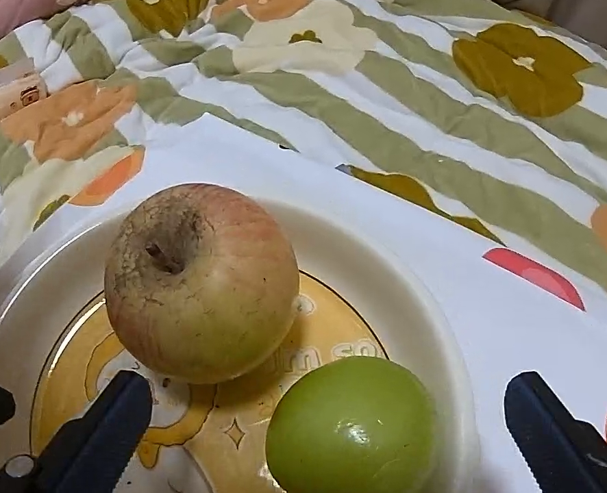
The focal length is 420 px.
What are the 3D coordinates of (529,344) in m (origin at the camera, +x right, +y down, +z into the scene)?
(0.105, 0.045, 0.172)

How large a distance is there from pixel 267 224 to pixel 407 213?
12.0cm

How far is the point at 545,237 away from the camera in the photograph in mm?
420

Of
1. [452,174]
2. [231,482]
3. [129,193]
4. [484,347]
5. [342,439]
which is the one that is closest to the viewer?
[342,439]

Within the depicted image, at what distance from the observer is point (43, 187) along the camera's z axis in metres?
0.51

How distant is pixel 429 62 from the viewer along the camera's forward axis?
644mm

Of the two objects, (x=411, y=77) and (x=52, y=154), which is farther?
(x=411, y=77)

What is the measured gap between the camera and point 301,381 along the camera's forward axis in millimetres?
124

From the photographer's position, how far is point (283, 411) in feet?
0.39

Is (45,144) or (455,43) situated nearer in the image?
(45,144)

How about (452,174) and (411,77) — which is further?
(411,77)

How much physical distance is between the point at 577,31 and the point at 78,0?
120.4 centimetres

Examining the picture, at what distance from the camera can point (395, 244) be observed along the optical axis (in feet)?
0.69

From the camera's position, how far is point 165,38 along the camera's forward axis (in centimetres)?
73.4

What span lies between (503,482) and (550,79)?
2.203 feet

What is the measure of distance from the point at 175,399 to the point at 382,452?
0.299 ft

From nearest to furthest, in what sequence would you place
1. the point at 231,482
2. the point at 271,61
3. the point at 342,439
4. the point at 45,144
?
the point at 342,439
the point at 231,482
the point at 45,144
the point at 271,61

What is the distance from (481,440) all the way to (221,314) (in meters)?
0.12

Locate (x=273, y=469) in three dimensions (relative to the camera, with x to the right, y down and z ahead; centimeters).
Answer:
(-1.0, 6.9, 11.7)

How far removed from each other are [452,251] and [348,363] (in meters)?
0.12

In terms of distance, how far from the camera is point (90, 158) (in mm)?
548

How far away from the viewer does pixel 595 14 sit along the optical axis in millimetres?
746

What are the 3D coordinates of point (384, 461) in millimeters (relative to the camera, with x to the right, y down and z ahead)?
(22, 59, 103)
